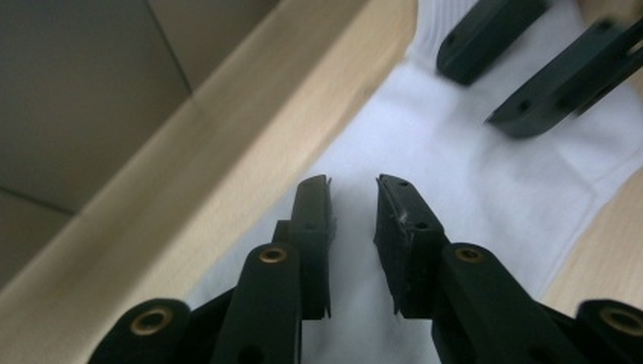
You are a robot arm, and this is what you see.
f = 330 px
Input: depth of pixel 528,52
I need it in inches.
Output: Maybe 5.7 in.
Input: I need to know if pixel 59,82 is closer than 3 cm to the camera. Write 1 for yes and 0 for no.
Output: 0
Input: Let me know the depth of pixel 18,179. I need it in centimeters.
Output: About 8.4 cm.
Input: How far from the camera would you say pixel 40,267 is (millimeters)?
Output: I'd say 106 mm.
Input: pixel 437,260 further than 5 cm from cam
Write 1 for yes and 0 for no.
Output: 1
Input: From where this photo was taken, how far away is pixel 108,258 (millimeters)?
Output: Close to 109 mm.
